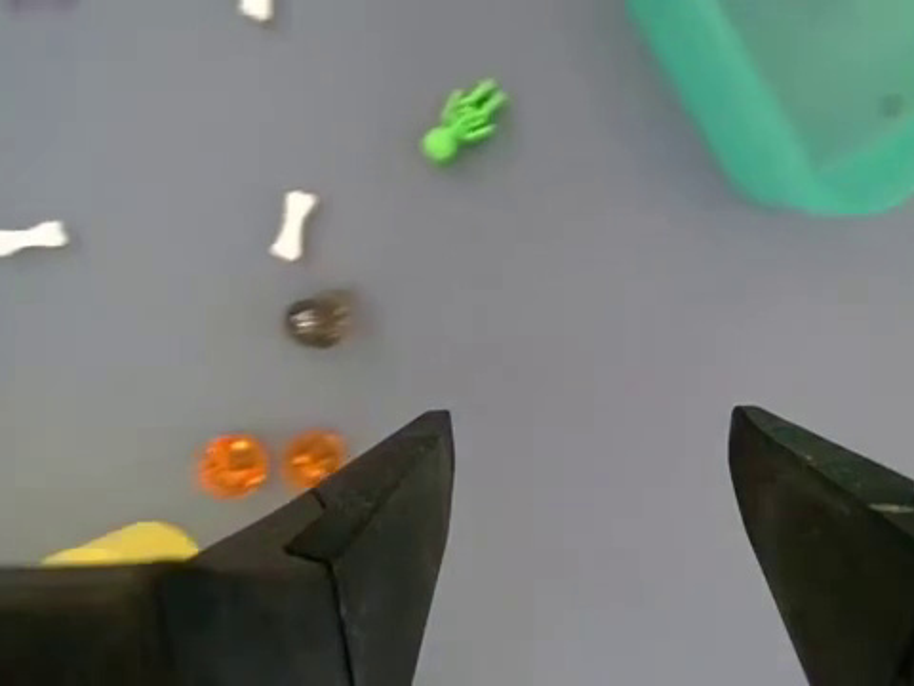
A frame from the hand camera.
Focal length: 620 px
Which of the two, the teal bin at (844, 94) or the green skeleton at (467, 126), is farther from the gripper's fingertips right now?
teal bin
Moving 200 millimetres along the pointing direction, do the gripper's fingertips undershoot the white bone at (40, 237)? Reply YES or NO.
NO
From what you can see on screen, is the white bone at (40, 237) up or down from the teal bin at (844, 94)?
down
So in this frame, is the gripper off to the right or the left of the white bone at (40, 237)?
right
